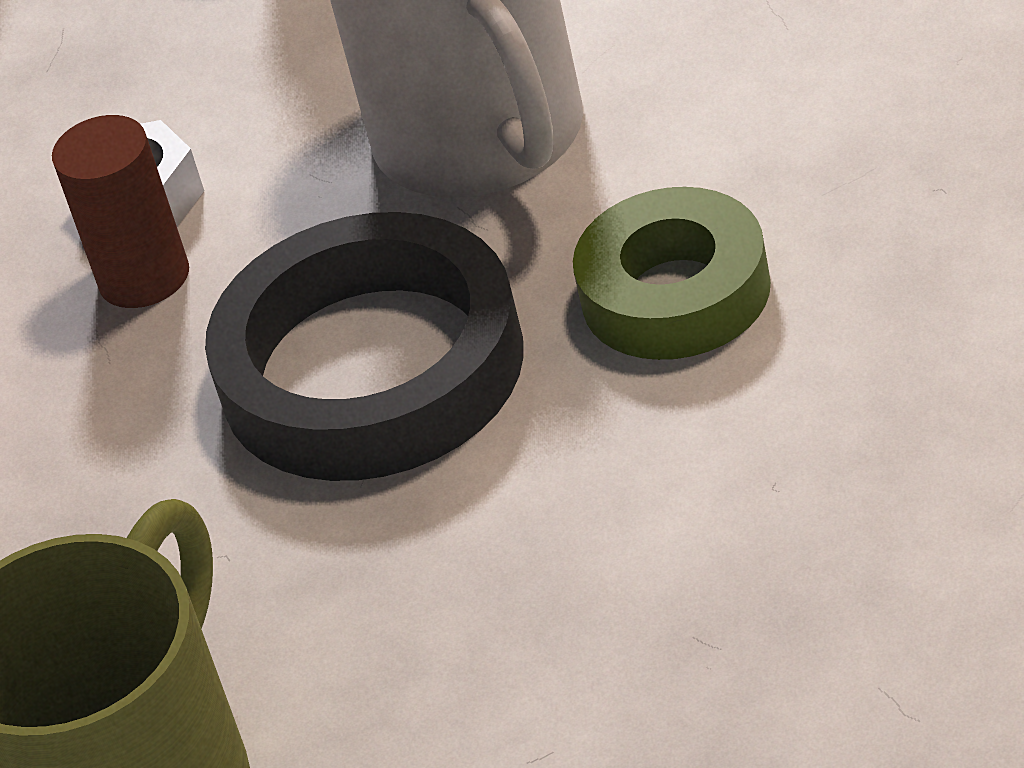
Report the depth value at the mug @ 107,645.
around 40.8 inches
What's the depth of the point at 282,281 in this frame?
around 45.4 inches
Depth-wise, the point at 169,619 or the point at 745,11: which comes first?
the point at 169,619
From the camera, how far is the point at 459,97?
around 46.0 inches
Can you estimate how far the mug @ 107,645 is from the point at 169,619?
around 1.2 inches
